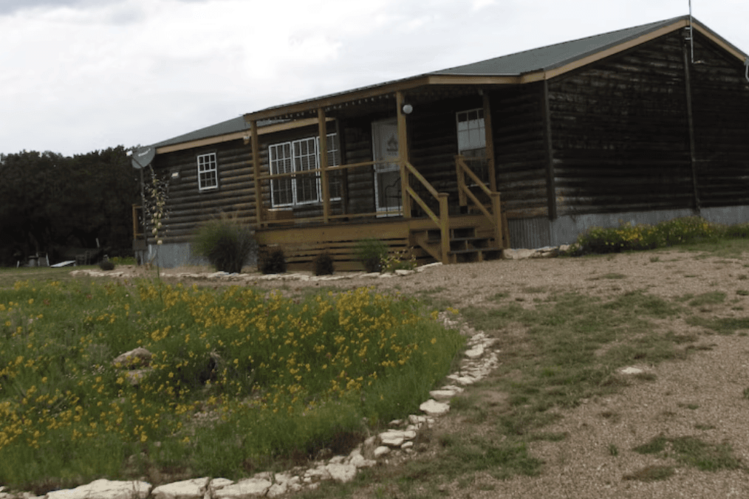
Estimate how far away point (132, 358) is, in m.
7.520
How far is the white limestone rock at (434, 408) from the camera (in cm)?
605.9
